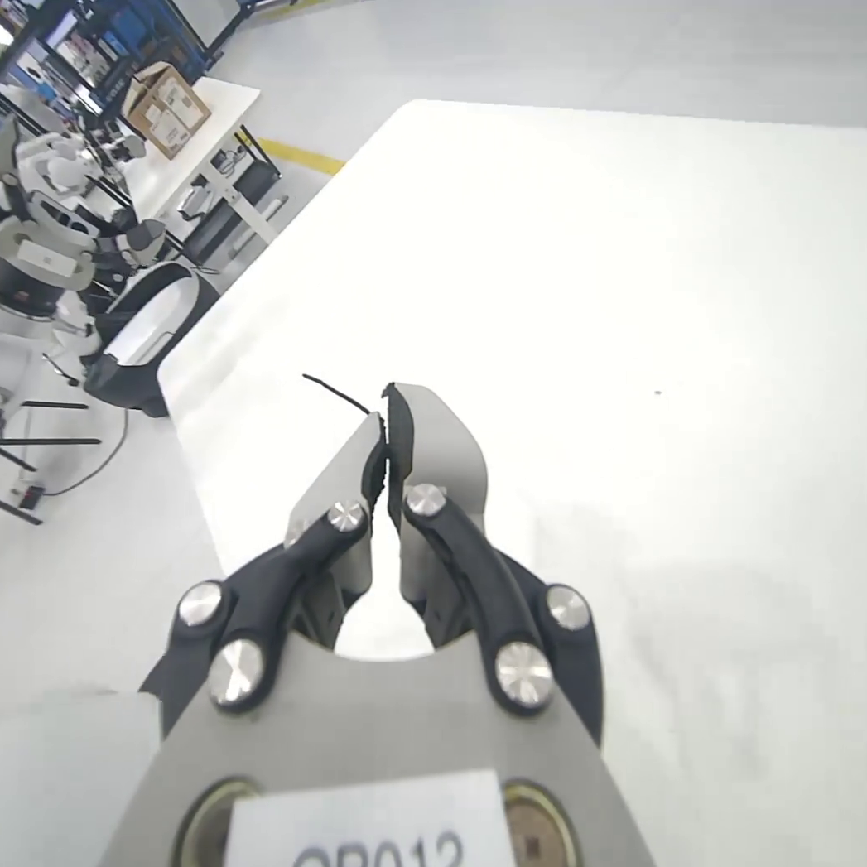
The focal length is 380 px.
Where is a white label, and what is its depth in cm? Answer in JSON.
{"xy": [444, 824], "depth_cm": 4.5}
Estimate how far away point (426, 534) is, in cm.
8.2
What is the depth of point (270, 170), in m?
2.072
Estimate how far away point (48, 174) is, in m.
1.039
